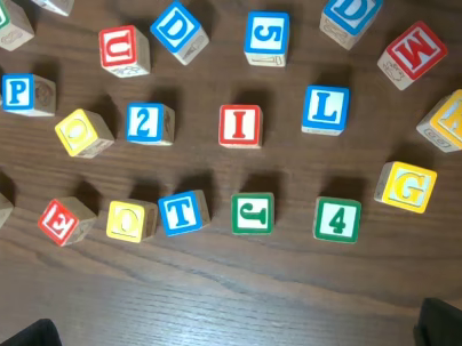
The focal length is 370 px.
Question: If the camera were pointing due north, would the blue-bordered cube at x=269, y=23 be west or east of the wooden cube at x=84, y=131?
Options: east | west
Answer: east

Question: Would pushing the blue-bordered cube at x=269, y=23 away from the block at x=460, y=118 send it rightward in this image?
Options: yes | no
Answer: no

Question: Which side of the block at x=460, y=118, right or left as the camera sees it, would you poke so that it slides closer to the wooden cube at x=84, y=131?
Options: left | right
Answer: right

